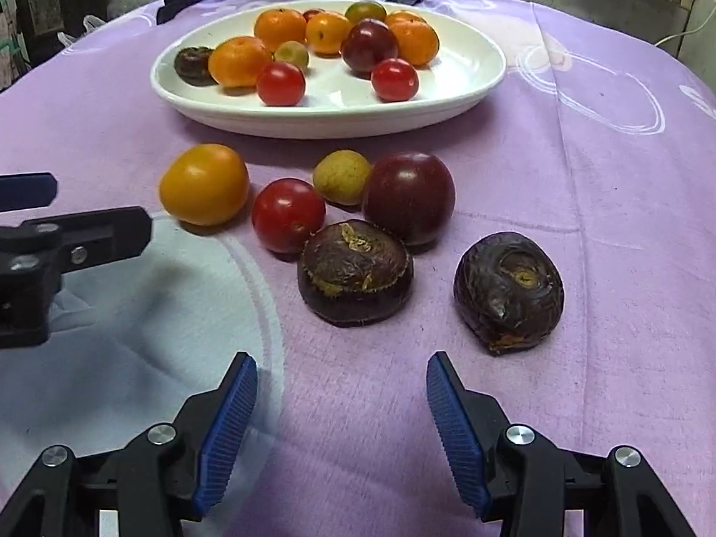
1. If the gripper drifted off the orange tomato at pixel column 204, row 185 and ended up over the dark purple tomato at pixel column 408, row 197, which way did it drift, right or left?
right
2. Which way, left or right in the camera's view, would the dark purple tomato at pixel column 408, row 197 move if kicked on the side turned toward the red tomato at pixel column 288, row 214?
right
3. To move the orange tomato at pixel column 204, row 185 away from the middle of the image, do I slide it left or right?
left
